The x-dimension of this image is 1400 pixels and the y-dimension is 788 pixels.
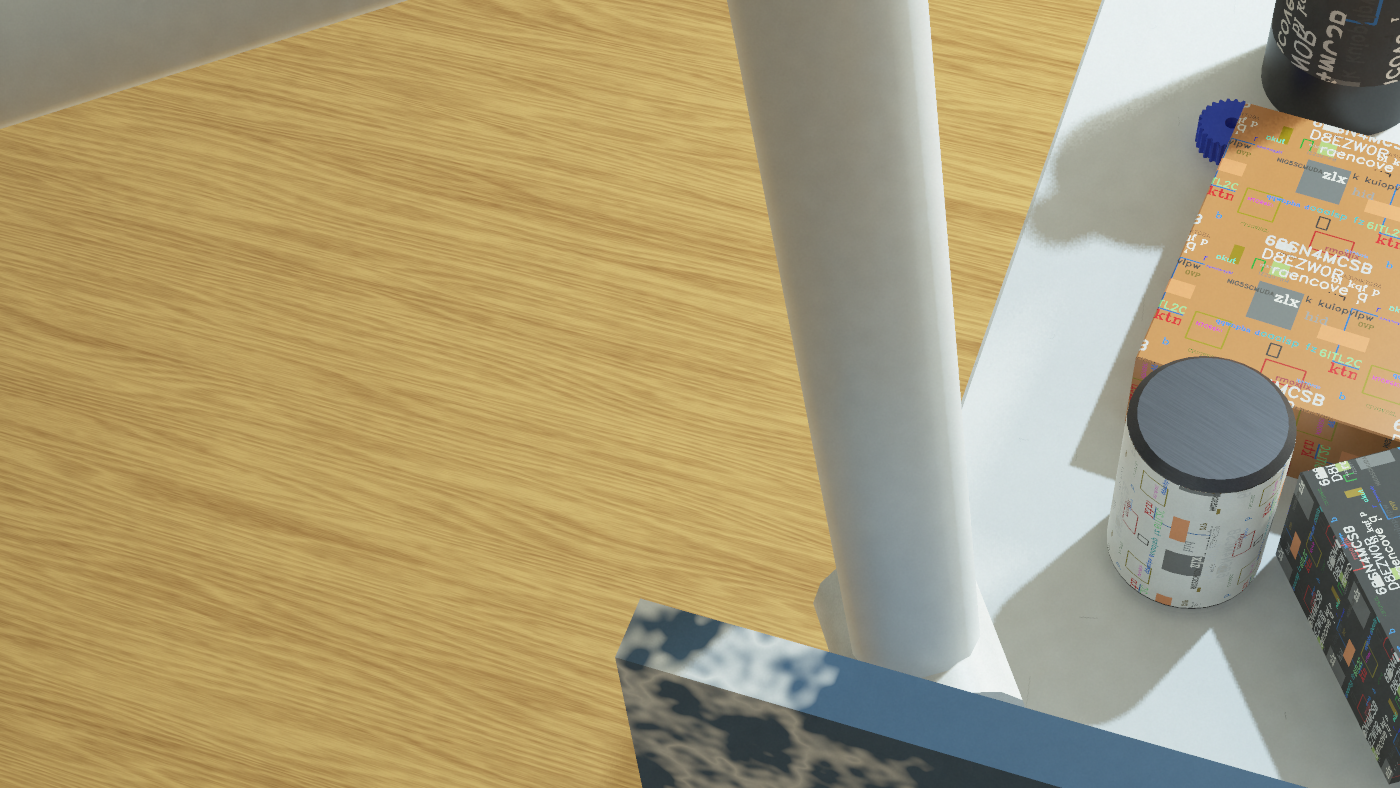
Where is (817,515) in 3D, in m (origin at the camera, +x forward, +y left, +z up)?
(1.807, -0.102, -0.105)

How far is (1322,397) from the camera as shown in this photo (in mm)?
993

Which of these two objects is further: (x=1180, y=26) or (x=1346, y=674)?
(x=1180, y=26)

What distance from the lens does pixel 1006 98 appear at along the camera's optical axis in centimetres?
207.7

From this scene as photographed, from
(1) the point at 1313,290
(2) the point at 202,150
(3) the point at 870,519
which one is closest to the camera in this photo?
(3) the point at 870,519

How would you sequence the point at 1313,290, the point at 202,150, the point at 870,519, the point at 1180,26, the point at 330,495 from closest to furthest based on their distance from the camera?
the point at 870,519
the point at 1313,290
the point at 1180,26
the point at 330,495
the point at 202,150

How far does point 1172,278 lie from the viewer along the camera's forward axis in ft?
3.414

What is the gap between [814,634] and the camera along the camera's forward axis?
173.9 centimetres

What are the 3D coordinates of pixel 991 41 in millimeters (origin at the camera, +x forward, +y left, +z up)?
(2124, -297, 359)

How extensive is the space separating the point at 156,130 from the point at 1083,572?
1.389m

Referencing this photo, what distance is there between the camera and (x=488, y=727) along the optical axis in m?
1.709

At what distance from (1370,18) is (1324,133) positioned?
64 mm

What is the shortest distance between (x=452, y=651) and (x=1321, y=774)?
3.110ft

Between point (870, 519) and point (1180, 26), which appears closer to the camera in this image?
point (870, 519)

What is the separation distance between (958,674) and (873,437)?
157 millimetres

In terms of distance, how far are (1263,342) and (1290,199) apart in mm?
94

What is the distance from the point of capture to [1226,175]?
1.077 meters

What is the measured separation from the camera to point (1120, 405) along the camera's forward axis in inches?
41.98

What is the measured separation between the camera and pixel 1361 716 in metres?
0.948

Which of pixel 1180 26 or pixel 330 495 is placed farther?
pixel 330 495

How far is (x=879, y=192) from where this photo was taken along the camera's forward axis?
516 millimetres

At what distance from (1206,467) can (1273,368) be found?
0.384 feet

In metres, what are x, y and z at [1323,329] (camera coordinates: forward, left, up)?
(1.016, -0.304, 0.031)
